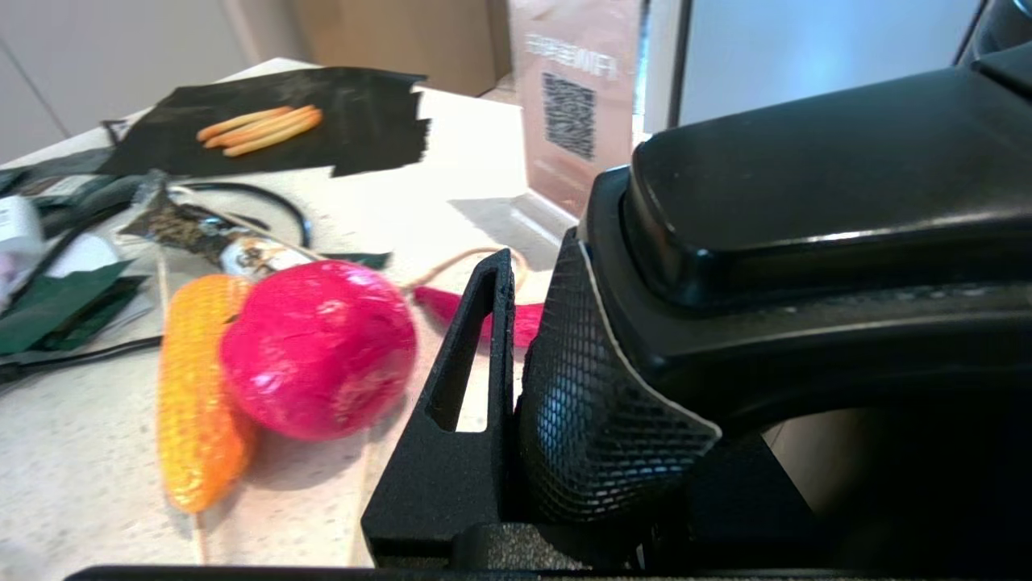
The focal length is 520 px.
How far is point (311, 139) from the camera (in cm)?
50.3
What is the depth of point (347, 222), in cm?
39.1
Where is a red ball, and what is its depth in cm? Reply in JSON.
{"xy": [320, 336], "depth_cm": 20.3}
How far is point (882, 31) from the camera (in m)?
1.189
